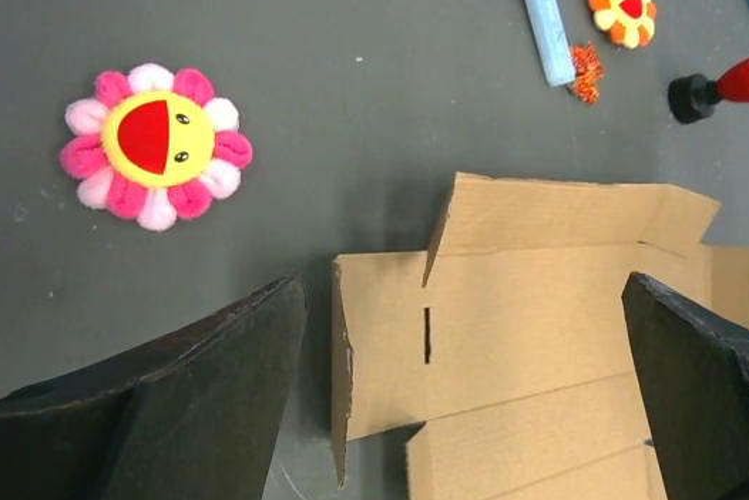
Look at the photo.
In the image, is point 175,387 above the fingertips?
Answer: no
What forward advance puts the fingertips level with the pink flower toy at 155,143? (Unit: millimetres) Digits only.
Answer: 78
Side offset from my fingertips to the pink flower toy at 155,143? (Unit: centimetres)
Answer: left 12.0
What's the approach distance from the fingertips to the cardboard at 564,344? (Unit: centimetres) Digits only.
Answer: 8.6
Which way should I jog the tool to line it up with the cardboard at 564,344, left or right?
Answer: right
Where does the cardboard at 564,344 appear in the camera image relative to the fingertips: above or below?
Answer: below
